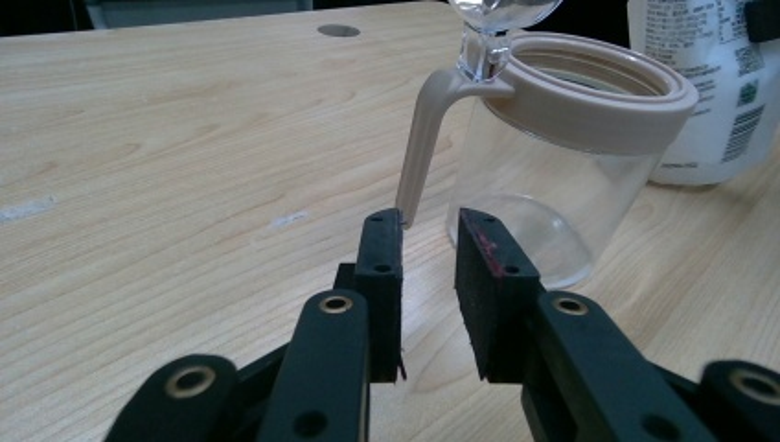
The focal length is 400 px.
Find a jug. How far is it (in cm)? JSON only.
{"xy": [584, 107], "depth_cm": 12.9}
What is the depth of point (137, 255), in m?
0.18
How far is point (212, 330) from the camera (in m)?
0.15
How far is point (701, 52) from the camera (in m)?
0.22
